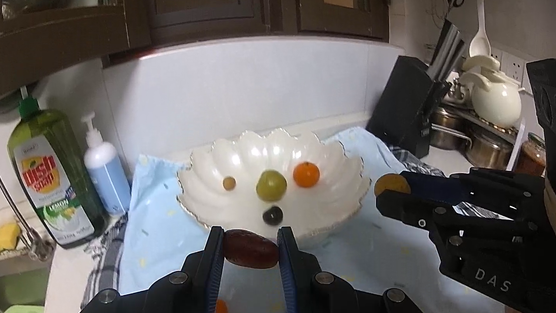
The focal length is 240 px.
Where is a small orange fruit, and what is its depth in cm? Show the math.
Pixel: (306, 173)
Edges: (292, 174), (319, 174)
Apparent size = 319 - 292 = 27 px
Physical size: about 4.6 cm
Distance from the camera = focal length * physical size / apparent size = 240 * 4.6 / 27 = 40.9 cm
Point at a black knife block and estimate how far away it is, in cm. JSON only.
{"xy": [408, 101], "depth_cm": 42.8}
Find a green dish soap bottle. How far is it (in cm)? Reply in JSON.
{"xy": [62, 184], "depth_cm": 26.6}
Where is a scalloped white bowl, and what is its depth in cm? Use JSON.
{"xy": [315, 210], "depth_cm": 35.5}
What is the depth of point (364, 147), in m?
0.498
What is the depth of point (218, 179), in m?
0.422
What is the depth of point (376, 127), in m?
0.547
